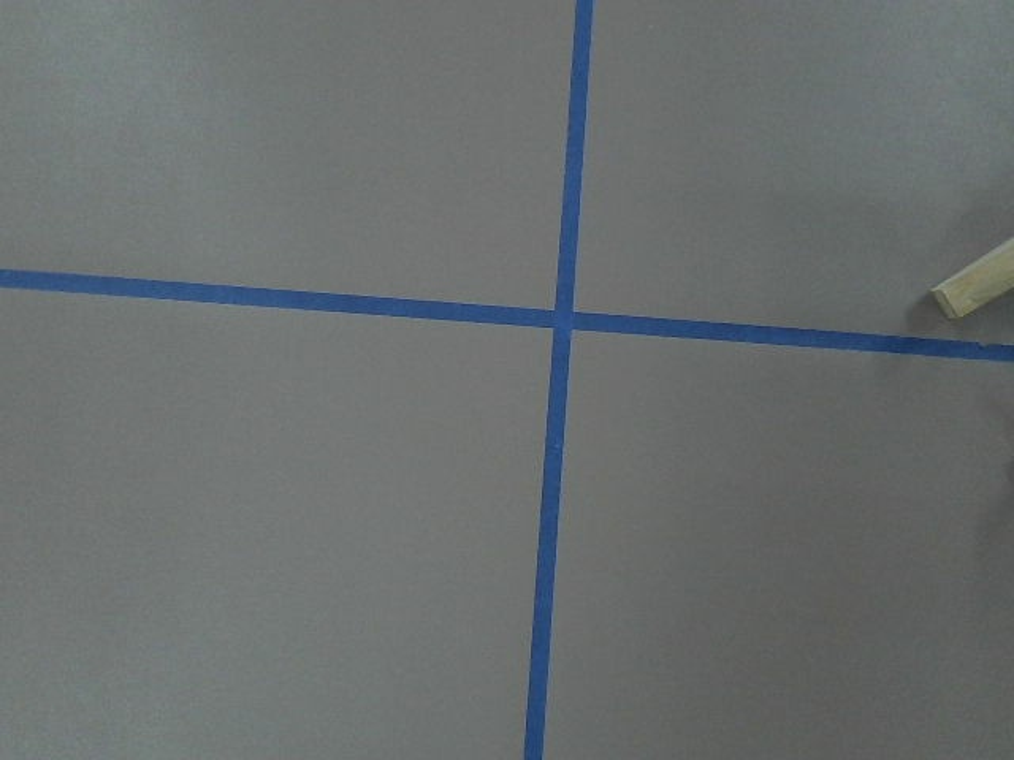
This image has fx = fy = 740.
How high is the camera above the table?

400 mm

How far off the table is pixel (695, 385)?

0 mm

